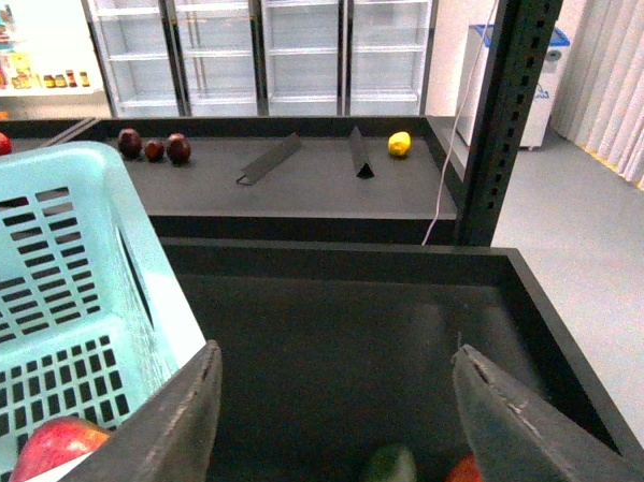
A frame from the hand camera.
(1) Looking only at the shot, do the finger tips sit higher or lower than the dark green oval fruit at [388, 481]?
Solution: In the shot, the finger tips appear higher than the dark green oval fruit at [388, 481].
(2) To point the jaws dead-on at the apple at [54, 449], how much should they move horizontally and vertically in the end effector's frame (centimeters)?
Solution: Aligning the claw with the apple at [54, 449] in the gripper frame takes 17.4 centimeters left and 18.3 centimeters down.
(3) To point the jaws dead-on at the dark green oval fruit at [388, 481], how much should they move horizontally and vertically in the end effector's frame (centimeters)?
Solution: Aligning the claw with the dark green oval fruit at [388, 481] in the gripper frame takes 8.3 centimeters right and 34.2 centimeters down.
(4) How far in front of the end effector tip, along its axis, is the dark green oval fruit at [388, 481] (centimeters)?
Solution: The forward distance from the fingertips along the gripper's axis to the dark green oval fruit at [388, 481] is 18.9 centimeters.
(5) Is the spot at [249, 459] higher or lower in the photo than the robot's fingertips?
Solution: In the photo, the spot at [249, 459] appears lower than the robot's fingertips.
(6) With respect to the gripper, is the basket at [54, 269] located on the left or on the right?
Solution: The side of the gripper that the basket at [54, 269] is on is the left.
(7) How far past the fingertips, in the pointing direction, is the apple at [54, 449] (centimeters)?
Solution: The forward distance from the fingertips along the gripper's axis to the apple at [54, 449] is 10.8 centimeters.
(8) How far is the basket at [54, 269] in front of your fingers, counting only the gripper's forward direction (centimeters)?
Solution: In the gripper's forward direction, the gap from the tips to the basket at [54, 269] measures 26.5 centimeters.
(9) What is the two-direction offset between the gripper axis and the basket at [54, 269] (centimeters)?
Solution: To line the gripper up with the basket at [54, 269] in its own frame, it should move 23.9 centimeters left and 13.6 centimeters down.
